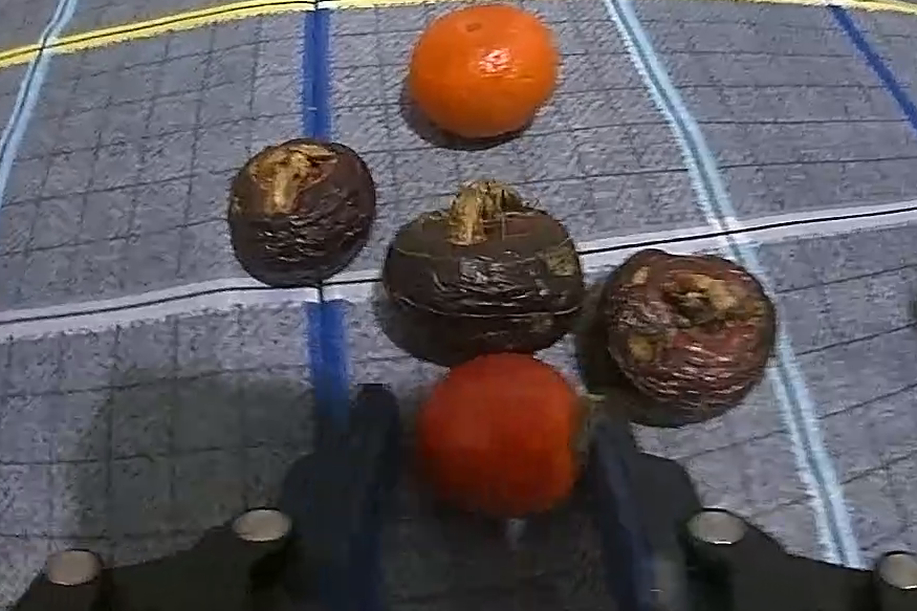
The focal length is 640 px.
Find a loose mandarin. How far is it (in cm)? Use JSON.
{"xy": [484, 68], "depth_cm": 15.2}
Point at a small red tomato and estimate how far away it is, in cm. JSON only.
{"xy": [500, 440], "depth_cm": 10.3}
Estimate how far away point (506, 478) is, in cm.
10.2
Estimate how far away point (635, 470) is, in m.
0.092
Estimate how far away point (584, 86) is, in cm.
18.8
